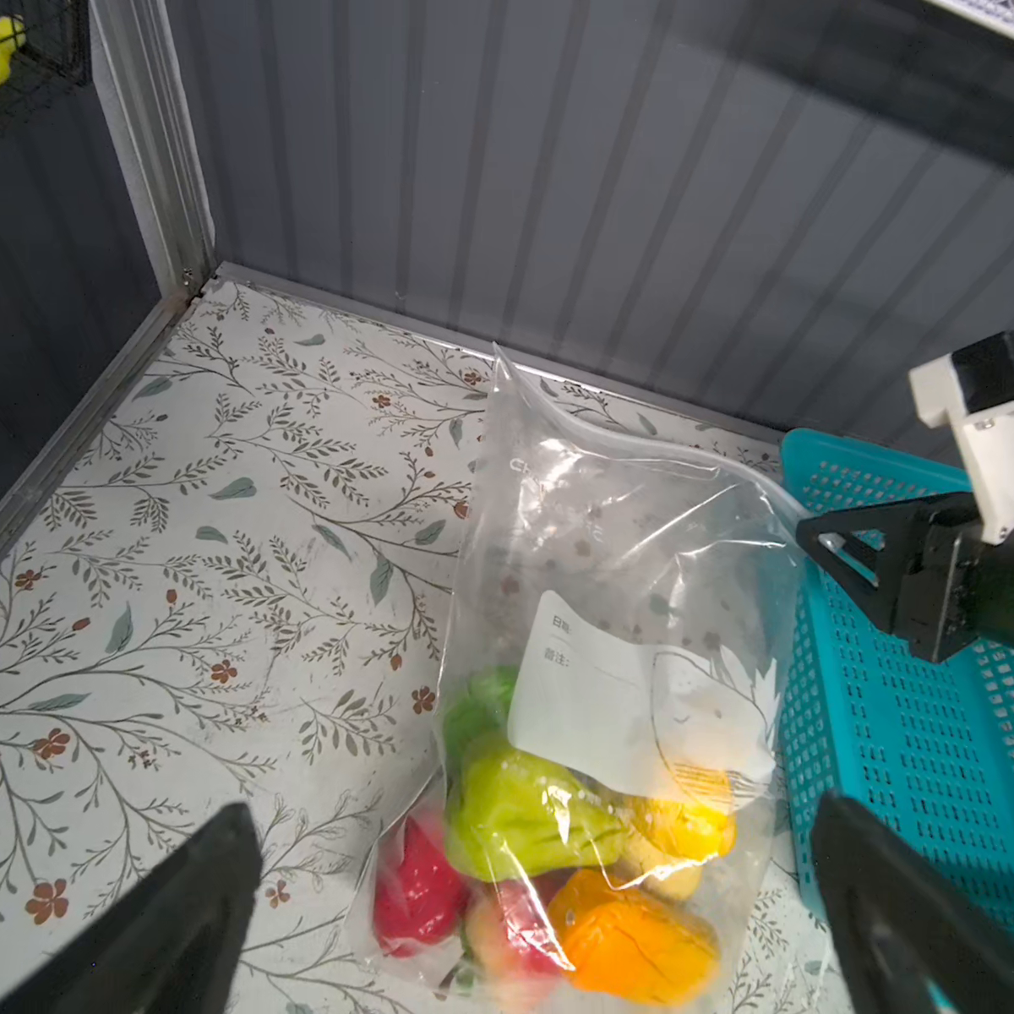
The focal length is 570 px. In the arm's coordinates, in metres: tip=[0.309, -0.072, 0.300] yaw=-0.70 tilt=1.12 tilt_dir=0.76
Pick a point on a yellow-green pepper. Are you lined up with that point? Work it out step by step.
Yellow-green pepper: at (528, 821)
Going straight down, the gripper lands at: (417, 924)
Error right in the picture ≈ 0.040 m
Error up in the picture ≈ 0.033 m
Picture right, in the arm's axes = (cos(yaw), sin(yaw)) = (cos(-0.70), sin(-0.70)) = (0.765, -0.644)
Picture up, in the arm's axes = (-sin(yaw), cos(yaw)) = (0.644, 0.765)
Move = error right × picture right + error up × picture up = 0.040 × (0.765, -0.644) + 0.033 × (0.644, 0.765) = (0.052, -0.001) m
New position = tip + move = (0.309, -0.072) + (0.052, -0.001) = (0.361, -0.073) m
Length of the move = √(0.052² + (-0.001)²) = 0.052 m
Lined up (within 0.02 m)? 0.052 ≥ 0.02, so no
